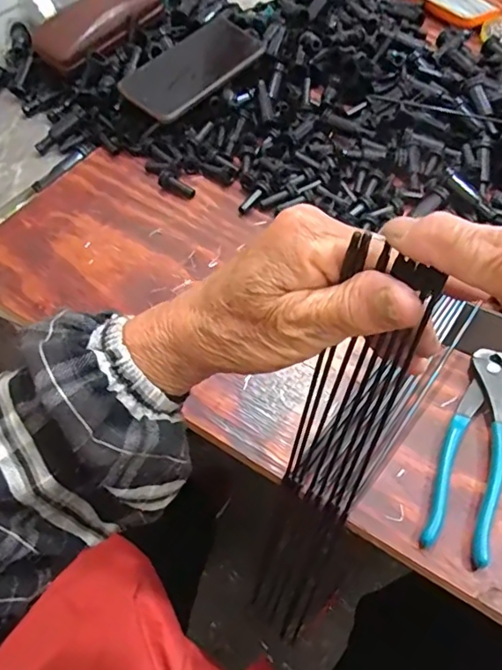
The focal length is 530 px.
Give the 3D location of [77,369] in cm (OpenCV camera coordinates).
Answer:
(-7.7, 1.6, 23.9)

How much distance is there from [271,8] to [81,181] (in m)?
0.384

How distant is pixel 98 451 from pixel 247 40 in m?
0.598

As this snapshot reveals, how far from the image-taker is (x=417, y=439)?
39.6cm

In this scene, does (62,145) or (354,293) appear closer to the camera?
(354,293)

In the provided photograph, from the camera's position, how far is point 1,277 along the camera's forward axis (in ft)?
1.634

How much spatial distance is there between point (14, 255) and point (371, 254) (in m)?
0.410

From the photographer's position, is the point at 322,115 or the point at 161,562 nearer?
the point at 322,115

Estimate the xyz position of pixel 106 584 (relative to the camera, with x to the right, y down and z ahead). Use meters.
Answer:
(-0.144, 0.247, 0.522)

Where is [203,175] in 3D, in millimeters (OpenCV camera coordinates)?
(-50, -169, 579)

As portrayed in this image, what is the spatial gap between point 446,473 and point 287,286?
22.6 cm

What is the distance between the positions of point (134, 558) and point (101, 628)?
72mm

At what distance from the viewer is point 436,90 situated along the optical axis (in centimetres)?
61.2

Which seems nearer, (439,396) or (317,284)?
(317,284)

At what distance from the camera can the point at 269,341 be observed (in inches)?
8.94

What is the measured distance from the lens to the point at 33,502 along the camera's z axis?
0.253 metres

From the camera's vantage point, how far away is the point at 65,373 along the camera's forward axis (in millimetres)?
236

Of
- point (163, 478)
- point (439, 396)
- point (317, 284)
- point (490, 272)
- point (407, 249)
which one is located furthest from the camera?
point (439, 396)

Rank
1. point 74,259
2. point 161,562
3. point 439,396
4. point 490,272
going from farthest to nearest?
1. point 161,562
2. point 74,259
3. point 439,396
4. point 490,272

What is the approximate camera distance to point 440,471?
0.372 m

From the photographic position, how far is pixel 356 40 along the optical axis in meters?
0.682

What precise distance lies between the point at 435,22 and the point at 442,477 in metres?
0.665

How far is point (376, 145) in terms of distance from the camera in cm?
56.6
